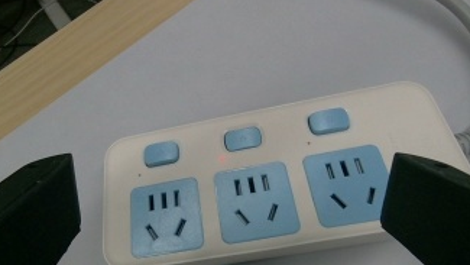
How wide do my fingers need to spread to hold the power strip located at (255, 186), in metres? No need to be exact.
It's about 0.07 metres across.

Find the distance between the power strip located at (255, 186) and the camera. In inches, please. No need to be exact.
Depth: 6 inches.

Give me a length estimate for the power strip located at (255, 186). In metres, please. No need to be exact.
Maybe 0.17 metres.

